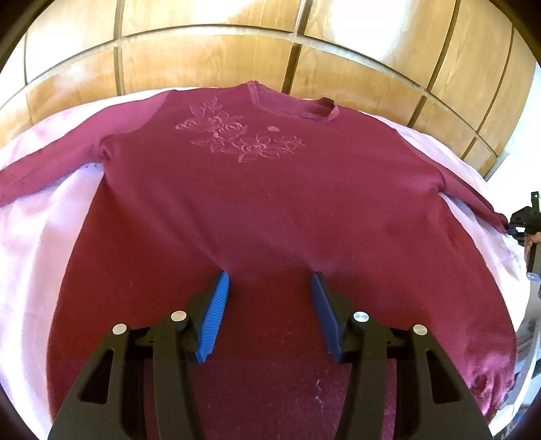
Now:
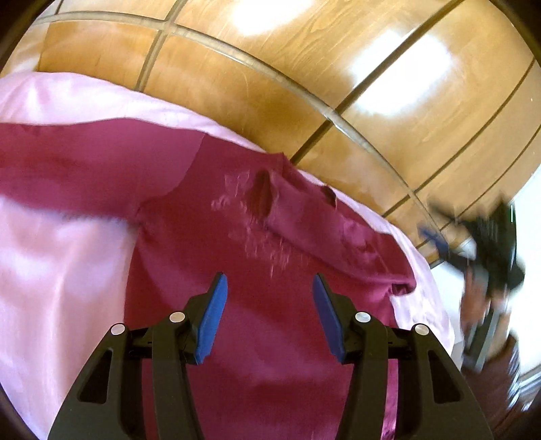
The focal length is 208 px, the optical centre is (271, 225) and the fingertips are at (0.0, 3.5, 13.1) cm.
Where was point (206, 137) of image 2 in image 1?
[171, 93]
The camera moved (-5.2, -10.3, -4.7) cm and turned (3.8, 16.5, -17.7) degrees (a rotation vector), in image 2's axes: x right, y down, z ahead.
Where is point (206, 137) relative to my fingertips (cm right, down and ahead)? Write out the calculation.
Match in image 1: (171, 93)
Lens distortion: too large to triangulate
Depth ≈ 24.7 cm
Right of the camera ≈ -8.6 cm
Down from the camera ≈ -11.6 cm
Offset = (right, down, depth) - fingertips = (-8.6, -11.6, 24.7) - (0.0, 3.5, 13.1) = (-8.6, -15.1, 11.6) cm
Between the fingers? no
